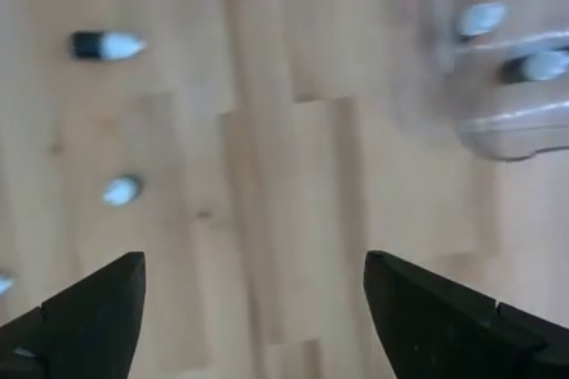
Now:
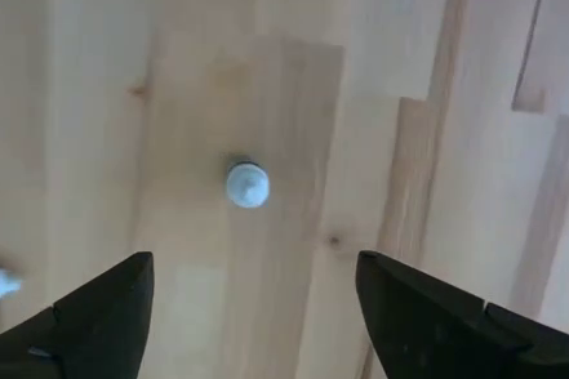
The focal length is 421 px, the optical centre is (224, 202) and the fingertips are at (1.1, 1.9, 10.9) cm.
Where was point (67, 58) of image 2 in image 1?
[9, 138]
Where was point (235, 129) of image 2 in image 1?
[119, 158]
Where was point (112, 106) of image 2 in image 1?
[40, 161]
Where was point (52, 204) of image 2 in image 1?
[19, 228]
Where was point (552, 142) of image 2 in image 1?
[333, 119]
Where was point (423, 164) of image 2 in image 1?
[246, 152]
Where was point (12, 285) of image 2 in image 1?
[7, 283]
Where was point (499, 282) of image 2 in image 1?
[329, 224]
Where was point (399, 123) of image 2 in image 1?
[220, 130]
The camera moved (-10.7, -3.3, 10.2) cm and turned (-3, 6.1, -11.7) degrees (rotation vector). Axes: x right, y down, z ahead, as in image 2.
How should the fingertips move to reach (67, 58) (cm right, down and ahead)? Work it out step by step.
Match in image 1: (9, 138)
Lens distortion: small
Without the rotation = (9, 138) rotated by (3, -6.1, 11.7) degrees = (-32, 60)
Parallax in x = -32 − 67 = -99 px
Pixels from centre = -32 − 224 = -256 px
Depth = (focal length × move right − pixels from centre × move ahead) / parallax = (421 × (-10.7) − (-256) × 10.2) / (-99) = (-4504.7 − (-2611.2)) / (-99) = -1893.5 / (-99) = 19.1 cm
Right of the camera = (x − centre x) × depth / focal length = (67 − 224) × 19.1 / 421 = -7.1 cm
Down from the camera = (y − centre y) × depth / focal length = (58 − 202) × 19.1 / 421 = -6.5 cm
From the fingertips = (right, down, depth) − fingertips = (-7.1, -6.5, 19.1) − (1.1, 1.9, 10.9) = (-8.2, -8.4, 8.2) cm
Would the fingertips close on that exact spot? no
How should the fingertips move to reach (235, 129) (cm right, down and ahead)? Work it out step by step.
Match in image 1: (119, 158)
Lens distortion: small
Without the rotation = (119, 158) rotated by (3, -6.1, 11.7) degrees = (83, 108)
Parallax in x = 83 − 235 = -152 px
Pixels from centre = 83 − 224 = -141 px
Depth = (focal length × move right − pixels from centre × move ahead) / parallax = (421 × (-10.7) − (-141) × 10.2) / (-152) = (-4504.7 − (-1438.2)) / (-152) = -3066.5 / (-152) = 20.2 cm
Right of the camera = (x − centre x) × depth / focal length = (235 − 224) × 20.2 / 421 = 0.5 cm
Down from the camera = (y − centre y) × depth / focal length = (129 − 202) × 20.2 / 421 = -3.5 cm
From the fingertips = (right, down, depth) − fingertips = (0.5, -3.5, 20.2) − (1.1, 1.9, 10.9) = (-0.6, -5.4, 9.3) cm
Would the fingertips close on that exact spot? no
